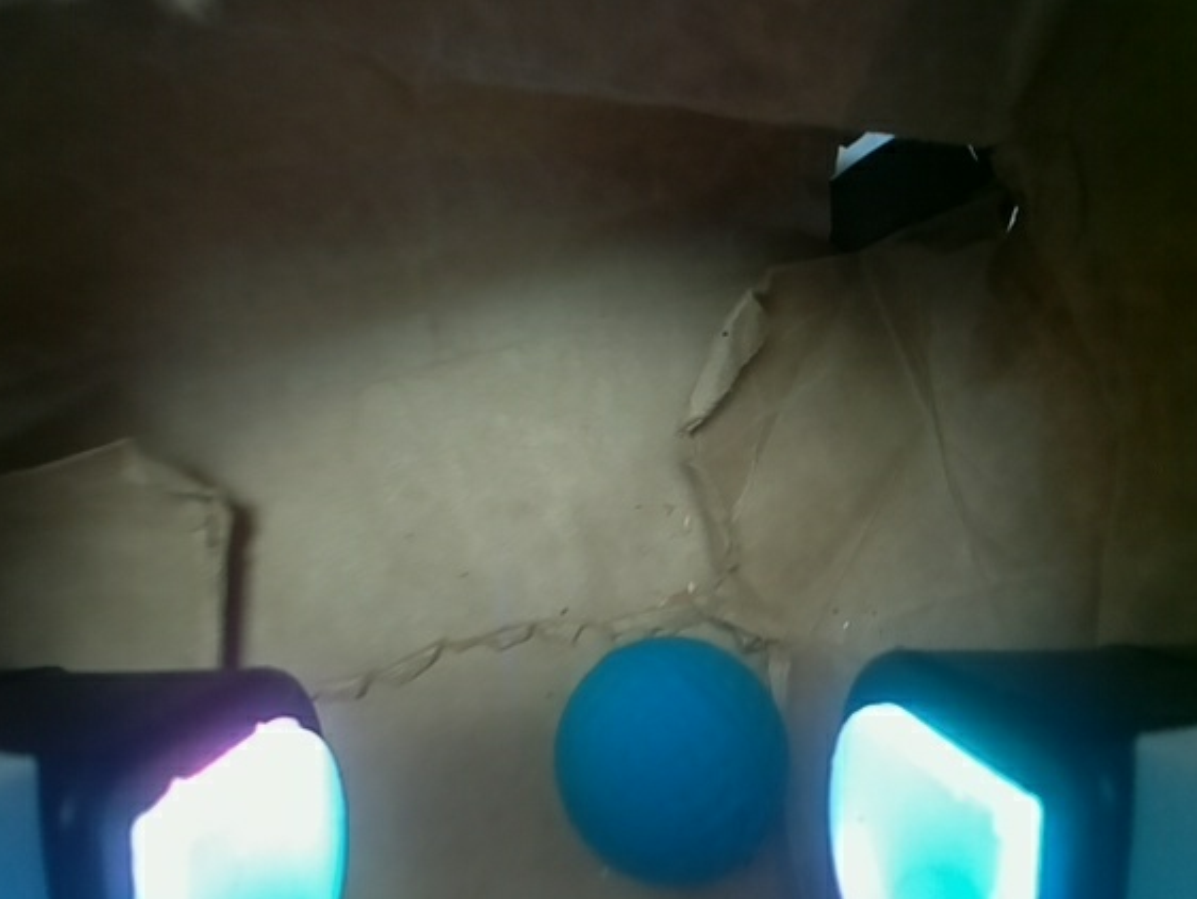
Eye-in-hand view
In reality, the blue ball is 0.04 m wide.
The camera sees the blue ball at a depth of 0.11 m.
